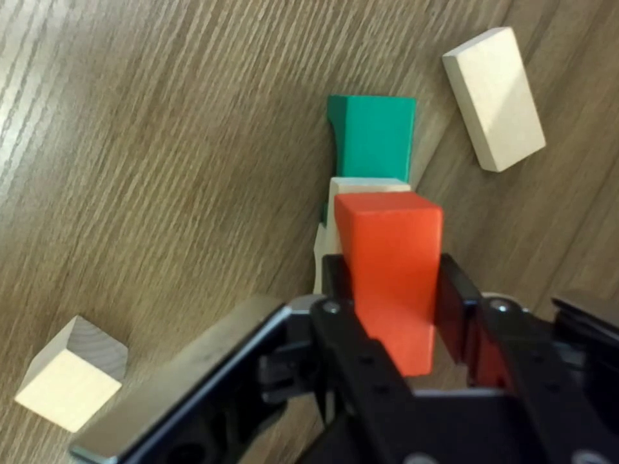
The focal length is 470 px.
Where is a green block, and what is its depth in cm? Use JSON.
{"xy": [371, 120], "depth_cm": 18.9}
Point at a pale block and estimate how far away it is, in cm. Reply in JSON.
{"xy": [483, 63], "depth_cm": 20.9}
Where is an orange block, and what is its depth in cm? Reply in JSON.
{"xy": [388, 221], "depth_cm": 15.3}
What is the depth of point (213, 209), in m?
0.216
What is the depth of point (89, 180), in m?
0.200
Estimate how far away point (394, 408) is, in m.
0.080
